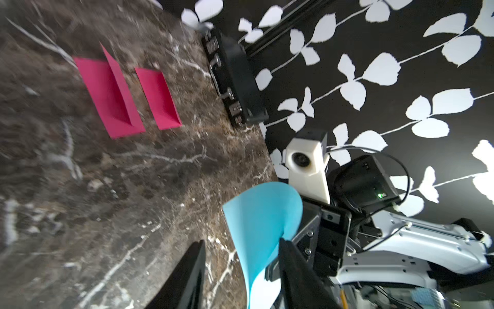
(1) Hey, is the pink paper at x=153, y=83 within 50 cm of your fingertips right now? Write 1 for yes and 0 for no.
Solution: 1
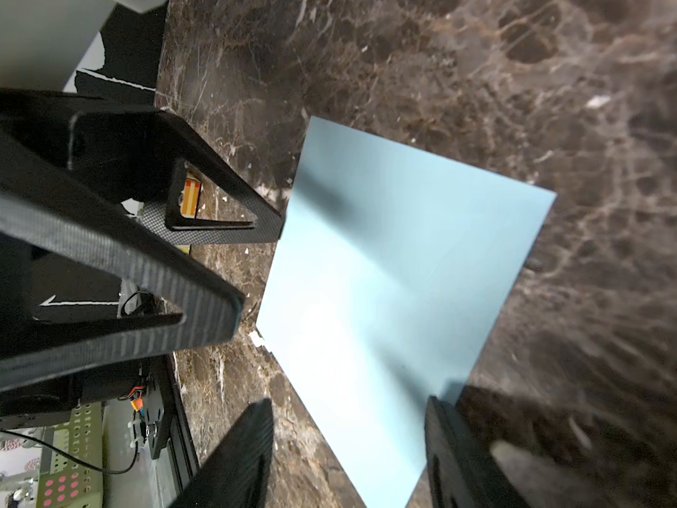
(2) Hey, is the blue paper at x=411, y=232 within 3 cm of your fingertips right now? Write 1 for yes and 0 for no.
Solution: 0
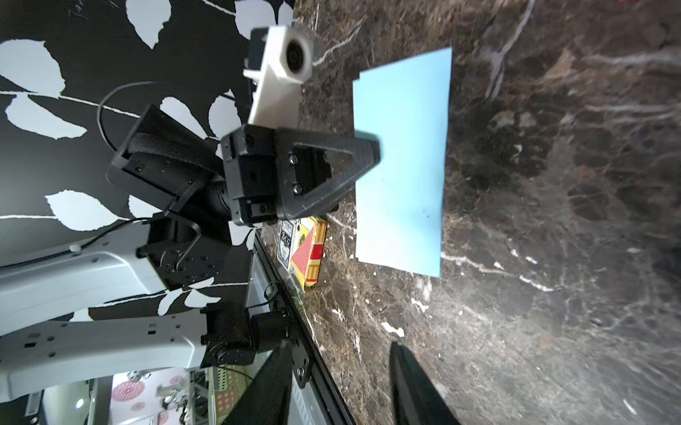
(3) Hey, is the blue paper at x=400, y=93 within 33 cm of your fingertips right now? Write 1 for yes and 0 for no.
Solution: 1
